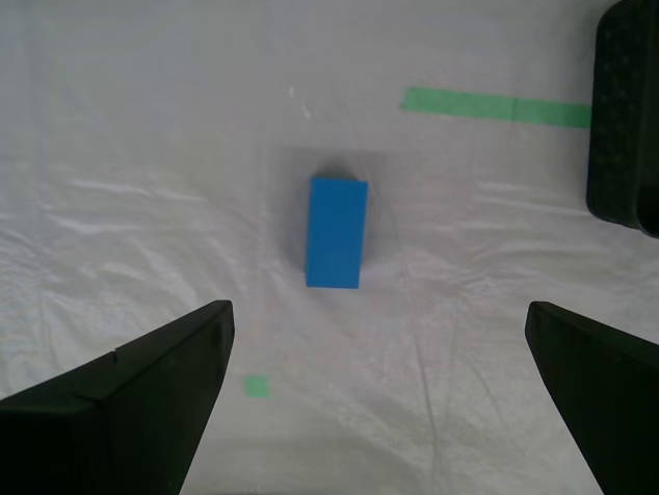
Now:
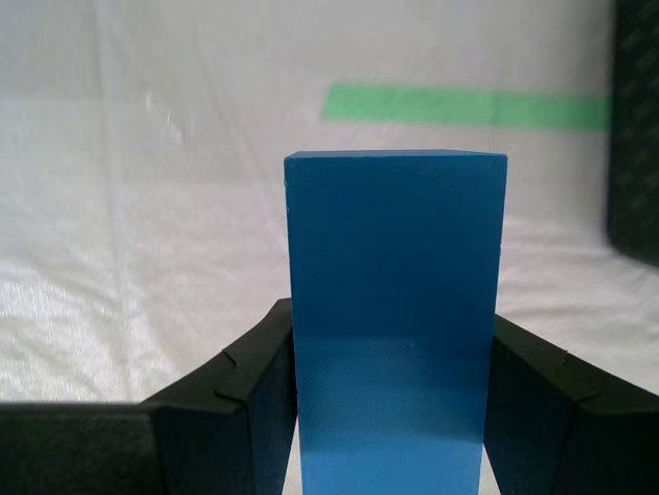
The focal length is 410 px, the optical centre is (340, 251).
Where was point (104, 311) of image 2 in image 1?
[246, 231]
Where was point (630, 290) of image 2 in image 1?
[602, 241]
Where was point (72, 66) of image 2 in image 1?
[245, 67]
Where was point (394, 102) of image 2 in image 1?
[448, 101]
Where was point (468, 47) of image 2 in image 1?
[498, 68]
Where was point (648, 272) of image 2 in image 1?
[615, 229]
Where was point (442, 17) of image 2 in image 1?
[482, 48]
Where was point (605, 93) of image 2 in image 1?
[588, 102]
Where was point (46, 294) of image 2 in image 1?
[210, 217]
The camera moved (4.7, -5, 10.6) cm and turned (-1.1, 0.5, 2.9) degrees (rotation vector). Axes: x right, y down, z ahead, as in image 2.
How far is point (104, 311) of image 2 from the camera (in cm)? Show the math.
Same point in image 1: (246, 231)
Lens distortion: small
With the camera's turn undone = (246, 231) rotated by (1.1, -0.5, -2.9) degrees = (241, 228)
Parallax in x = 241 − 104 = 137 px
Pixels from centre = 241 − 340 = -99 px
Depth = (focal length × move right − pixels from centre × move ahead) / parallax = (410 × 4.7 − (-99) × 10.6) / 137 = (1927 − (-1049.4)) / 137 = 2976.4 / 137 = 21.7 cm
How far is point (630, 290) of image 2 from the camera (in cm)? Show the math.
Same point in image 1: (602, 241)
Lens distortion: small
With the camera's turn undone = (602, 241) rotated by (1.1, -0.5, -2.9) degrees = (596, 220)
Parallax in y = 220 − 290 = -70 px
Pixels from centre = 220 − 251 = -31 px
Depth = (focal length × move down − pixels from centre × move ahead) / parallax = (410 × (-5) − (-31) × 10.6) / (-70) = (-2050 − (-328.6)) / (-70) = -1721.4 / (-70) = 24.6 cm
